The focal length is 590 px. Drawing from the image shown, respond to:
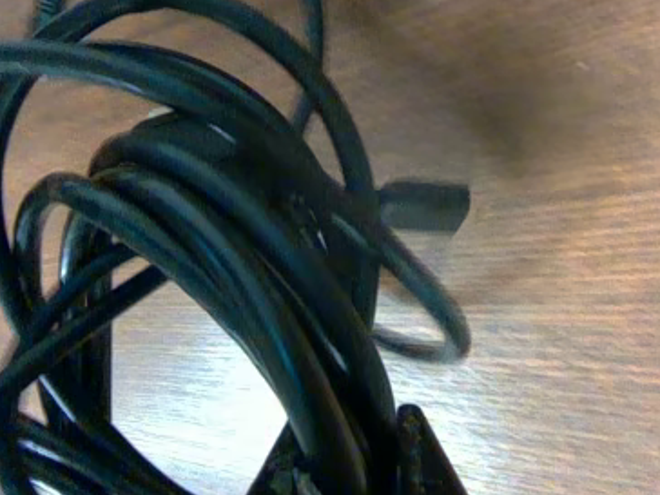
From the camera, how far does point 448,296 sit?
0.545 feet

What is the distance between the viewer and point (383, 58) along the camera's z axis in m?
0.163

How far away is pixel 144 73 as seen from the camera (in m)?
0.105

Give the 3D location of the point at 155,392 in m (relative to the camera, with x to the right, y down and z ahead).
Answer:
(-0.083, 0.069, 0.292)

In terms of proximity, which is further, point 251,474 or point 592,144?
point 251,474

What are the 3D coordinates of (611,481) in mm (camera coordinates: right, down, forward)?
(75, 62, 152)

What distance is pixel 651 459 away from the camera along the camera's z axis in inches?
5.63

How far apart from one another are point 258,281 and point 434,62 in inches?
3.73

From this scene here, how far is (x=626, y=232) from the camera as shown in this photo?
0.133 meters

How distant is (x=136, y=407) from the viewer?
306 millimetres

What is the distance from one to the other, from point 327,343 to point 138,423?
25.5cm

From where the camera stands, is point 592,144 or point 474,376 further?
point 474,376

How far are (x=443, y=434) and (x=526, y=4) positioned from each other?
0.416 ft

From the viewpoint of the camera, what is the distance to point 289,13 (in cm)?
18.0

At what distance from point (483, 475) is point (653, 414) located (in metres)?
0.058

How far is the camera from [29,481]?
0.419 ft

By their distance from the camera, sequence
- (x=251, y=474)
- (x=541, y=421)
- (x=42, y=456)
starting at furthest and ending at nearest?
(x=251, y=474), (x=541, y=421), (x=42, y=456)

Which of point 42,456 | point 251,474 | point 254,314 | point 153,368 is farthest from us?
point 153,368

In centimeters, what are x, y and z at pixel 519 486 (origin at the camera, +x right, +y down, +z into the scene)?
(5.6, 7.0, 17.1)

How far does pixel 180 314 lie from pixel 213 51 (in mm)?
113

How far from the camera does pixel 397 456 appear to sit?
0.249 ft

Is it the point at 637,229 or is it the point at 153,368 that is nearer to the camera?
the point at 637,229

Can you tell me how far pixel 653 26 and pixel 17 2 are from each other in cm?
27.7
